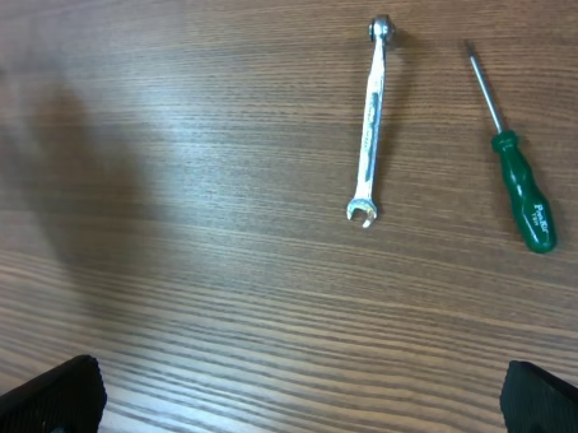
If I wanted my jaws lined up with the wrench, how far would I slide sideways?
A. 4.6 centimetres right
B. 4.6 centimetres left
A
How should the TCP move vertically in its camera image, up or down, to point straight at the wrench?
A. down
B. up
B
sideways offset the green screwdriver vs gripper
A. 12.9 centimetres left
B. 12.9 centimetres right
B
